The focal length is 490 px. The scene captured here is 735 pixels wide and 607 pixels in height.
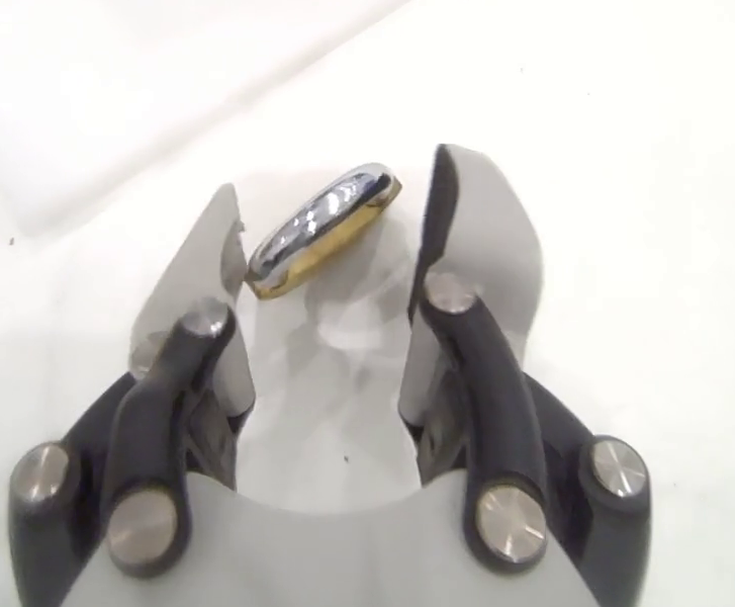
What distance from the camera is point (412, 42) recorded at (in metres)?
0.148

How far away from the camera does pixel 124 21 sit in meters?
0.143

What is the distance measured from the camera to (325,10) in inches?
5.76

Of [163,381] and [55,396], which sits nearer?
[163,381]

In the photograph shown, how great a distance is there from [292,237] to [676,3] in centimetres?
15.6

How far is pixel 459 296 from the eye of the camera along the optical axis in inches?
2.93

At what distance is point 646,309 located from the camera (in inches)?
6.11

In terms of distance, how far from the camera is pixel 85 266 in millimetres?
148

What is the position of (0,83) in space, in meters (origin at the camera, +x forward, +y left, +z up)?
(0.143, 0.122, 0.071)

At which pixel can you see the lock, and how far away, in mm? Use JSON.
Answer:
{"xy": [322, 224], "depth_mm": 108}

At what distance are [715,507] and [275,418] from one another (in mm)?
133

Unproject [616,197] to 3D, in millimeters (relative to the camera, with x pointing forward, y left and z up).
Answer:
(153, -79, 33)

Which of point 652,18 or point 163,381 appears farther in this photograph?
point 652,18

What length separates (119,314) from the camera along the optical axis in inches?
5.88

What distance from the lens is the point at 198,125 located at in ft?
0.481

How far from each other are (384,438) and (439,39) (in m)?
0.127

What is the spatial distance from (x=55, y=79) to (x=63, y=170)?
3.1cm
